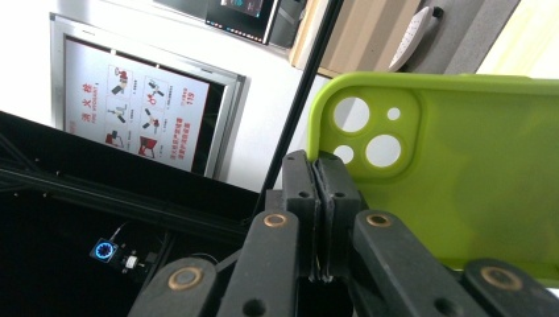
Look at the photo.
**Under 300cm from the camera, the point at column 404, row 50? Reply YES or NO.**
YES

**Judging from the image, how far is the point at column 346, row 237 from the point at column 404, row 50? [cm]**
Somewhere around 181.8cm.

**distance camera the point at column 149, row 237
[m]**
Close to 1.148m.

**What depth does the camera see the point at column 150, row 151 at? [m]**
Roughly 1.382m.

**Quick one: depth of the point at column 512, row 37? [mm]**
Depth: 301mm.

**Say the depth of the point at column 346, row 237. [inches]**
3.0in from the camera.

